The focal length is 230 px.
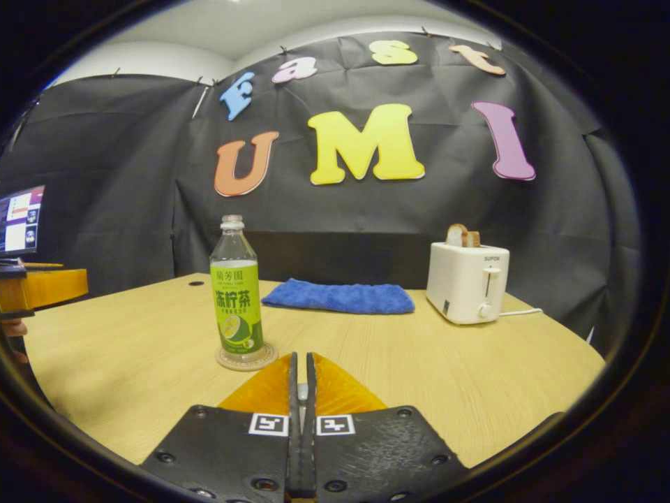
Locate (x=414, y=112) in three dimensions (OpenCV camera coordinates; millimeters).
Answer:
(272, -498, 540)

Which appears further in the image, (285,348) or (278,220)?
(278,220)

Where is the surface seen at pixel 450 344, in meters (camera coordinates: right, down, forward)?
(0.192, 0.164, 0.295)

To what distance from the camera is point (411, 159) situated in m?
0.561

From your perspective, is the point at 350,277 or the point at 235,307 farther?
the point at 350,277

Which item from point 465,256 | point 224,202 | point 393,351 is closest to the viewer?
point 393,351

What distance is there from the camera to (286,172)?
0.694 metres

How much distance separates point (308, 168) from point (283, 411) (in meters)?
0.716

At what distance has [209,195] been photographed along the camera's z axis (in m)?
0.799

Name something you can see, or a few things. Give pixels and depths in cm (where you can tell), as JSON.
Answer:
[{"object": "white toaster", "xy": [468, 280], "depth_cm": 34.3}, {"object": "folded blue cloth", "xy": [338, 295], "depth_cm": 51.5}, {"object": "teapot lid", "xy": [301, 391]}, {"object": "round coaster", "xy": [249, 365], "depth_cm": 23.3}]

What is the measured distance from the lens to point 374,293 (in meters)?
0.531

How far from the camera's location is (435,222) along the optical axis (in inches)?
21.68

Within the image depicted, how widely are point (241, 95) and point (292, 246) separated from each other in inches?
38.29

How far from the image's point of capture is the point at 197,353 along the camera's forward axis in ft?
0.801

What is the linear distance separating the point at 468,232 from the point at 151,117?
5.002 ft

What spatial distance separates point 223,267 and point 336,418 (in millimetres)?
207

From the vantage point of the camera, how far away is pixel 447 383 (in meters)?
0.196

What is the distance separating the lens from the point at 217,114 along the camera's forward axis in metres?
0.829
